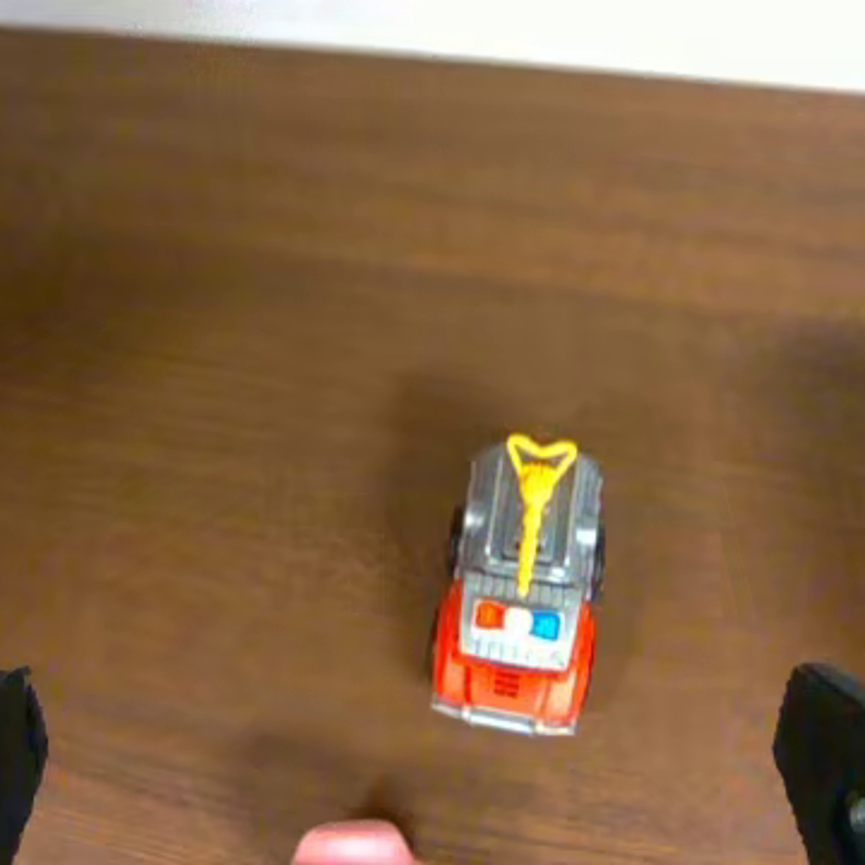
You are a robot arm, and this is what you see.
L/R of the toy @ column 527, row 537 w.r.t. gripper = Right
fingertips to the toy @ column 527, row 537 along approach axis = 156 mm
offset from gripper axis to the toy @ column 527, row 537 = Right 39 mm; down 78 mm
